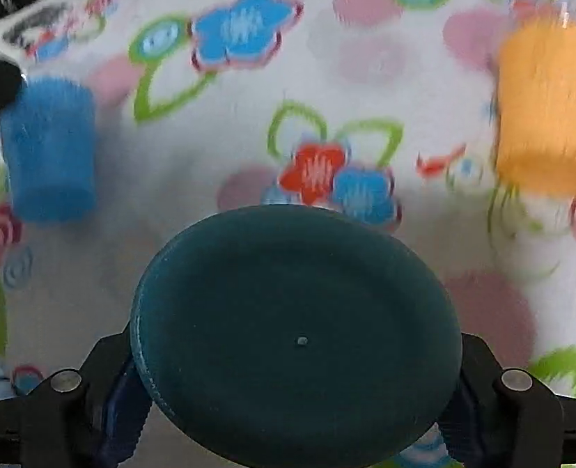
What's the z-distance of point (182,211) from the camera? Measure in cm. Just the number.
23.2
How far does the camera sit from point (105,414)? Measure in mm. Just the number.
72
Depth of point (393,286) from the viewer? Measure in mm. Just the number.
88
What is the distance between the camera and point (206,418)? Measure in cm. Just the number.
7.5
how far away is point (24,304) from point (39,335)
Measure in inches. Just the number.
1.0
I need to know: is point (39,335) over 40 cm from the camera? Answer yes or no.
no
